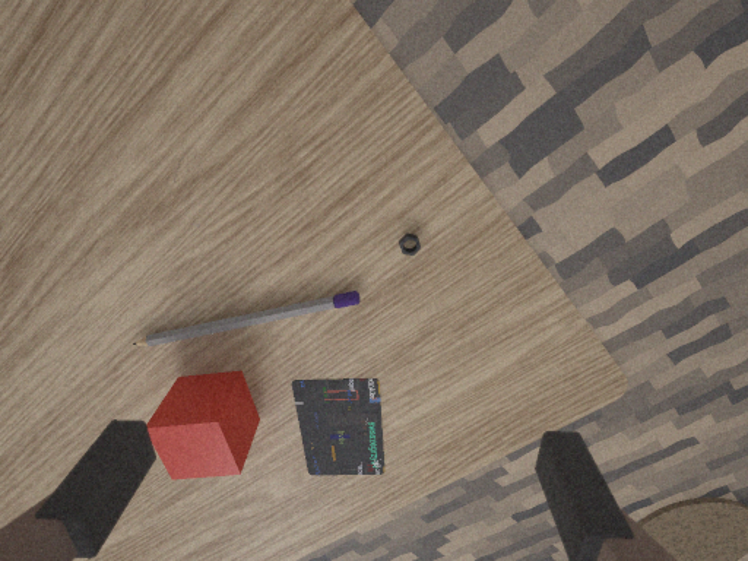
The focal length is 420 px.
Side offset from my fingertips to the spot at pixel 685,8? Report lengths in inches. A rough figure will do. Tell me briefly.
Should be 5 in to the right.
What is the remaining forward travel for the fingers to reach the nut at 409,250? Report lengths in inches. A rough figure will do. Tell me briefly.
5 in in the pointing direction.
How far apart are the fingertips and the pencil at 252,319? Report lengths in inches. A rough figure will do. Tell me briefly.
About 6 in from the pencil at 252,319.
